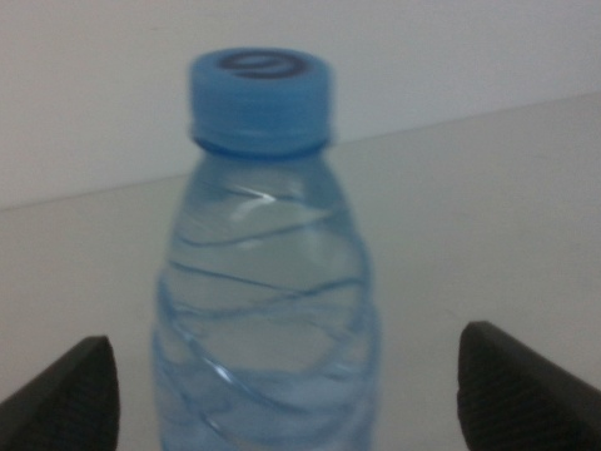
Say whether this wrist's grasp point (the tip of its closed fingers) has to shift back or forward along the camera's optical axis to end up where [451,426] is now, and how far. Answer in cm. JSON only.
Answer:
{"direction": "forward", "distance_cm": 12.5}

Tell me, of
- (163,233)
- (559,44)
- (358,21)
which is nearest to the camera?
(163,233)

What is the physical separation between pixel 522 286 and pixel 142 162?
0.279 m

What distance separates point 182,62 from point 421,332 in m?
0.254

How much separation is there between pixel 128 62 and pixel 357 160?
196mm

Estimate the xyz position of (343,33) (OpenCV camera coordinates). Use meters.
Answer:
(0.034, -0.154, 0.458)

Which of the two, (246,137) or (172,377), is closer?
(172,377)

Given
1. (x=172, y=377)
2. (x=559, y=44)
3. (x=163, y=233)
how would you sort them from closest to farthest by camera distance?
(x=172, y=377)
(x=163, y=233)
(x=559, y=44)

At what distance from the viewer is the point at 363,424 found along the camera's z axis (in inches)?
9.59

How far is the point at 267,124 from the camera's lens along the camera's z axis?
450mm

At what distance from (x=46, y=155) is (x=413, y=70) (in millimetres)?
313

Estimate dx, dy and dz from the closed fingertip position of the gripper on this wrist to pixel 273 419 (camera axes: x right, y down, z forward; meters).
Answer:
(-0.010, 0.052, 0.124)

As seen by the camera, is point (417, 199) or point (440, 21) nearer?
point (417, 199)

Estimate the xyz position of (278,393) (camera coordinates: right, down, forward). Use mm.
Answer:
(-10, 76, 255)

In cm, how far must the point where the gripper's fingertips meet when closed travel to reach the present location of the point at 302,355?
16.0

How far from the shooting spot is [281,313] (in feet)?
0.993

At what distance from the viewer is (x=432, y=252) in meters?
0.357

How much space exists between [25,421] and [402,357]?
21.9cm

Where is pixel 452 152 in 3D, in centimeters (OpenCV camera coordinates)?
(13.0, -6.3, 49.2)

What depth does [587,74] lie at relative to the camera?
0.614 meters

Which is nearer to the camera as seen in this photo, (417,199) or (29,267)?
(29,267)

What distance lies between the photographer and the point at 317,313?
304mm

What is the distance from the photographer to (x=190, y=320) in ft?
0.969

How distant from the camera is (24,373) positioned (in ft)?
0.845

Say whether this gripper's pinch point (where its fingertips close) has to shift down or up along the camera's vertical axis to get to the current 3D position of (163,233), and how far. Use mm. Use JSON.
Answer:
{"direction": "up", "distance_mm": 26}

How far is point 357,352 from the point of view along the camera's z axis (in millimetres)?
280

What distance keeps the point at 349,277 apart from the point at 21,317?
0.180m
